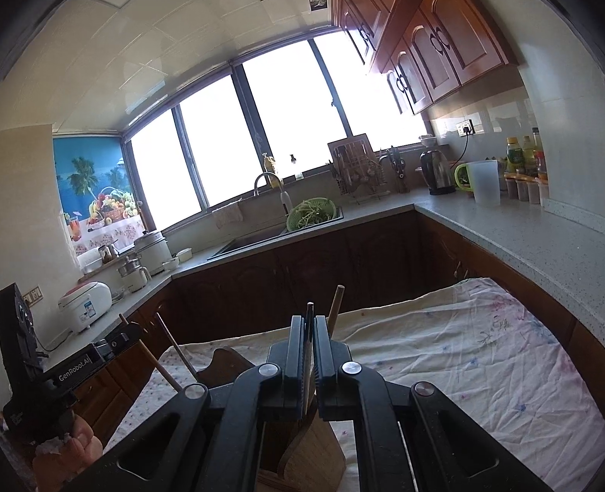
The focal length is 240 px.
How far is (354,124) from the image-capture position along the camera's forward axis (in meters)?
1.627

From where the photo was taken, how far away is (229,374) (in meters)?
0.182

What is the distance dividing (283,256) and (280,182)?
60.0 cm

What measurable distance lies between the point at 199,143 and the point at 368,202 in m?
1.515

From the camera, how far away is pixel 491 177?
0.617m

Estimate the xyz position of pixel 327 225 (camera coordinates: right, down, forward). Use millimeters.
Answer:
(118, -101, 1140)

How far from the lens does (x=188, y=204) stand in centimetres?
197.3

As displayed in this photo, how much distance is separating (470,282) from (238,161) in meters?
1.848

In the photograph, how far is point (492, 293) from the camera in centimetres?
33.0

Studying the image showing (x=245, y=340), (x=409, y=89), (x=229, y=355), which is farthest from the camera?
(x=409, y=89)

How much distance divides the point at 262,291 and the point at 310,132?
1227mm

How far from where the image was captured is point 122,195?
172.4 cm

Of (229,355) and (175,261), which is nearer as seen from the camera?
(229,355)

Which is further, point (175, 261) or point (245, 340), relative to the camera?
point (175, 261)

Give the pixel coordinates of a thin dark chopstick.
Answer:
(309, 344)

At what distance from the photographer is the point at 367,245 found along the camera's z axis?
1.120 metres

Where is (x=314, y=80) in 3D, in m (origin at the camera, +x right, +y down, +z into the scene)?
(0.092, -1.319, 1.564)

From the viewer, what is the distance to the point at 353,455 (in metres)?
0.189
